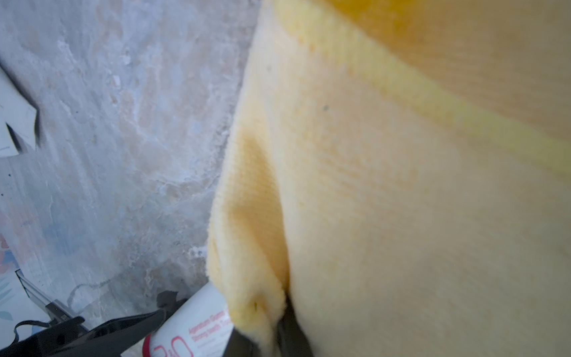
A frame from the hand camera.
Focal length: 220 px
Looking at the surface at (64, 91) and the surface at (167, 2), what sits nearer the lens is the surface at (167, 2).
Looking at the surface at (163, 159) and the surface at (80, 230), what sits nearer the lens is the surface at (163, 159).
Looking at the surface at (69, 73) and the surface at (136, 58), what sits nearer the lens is the surface at (136, 58).
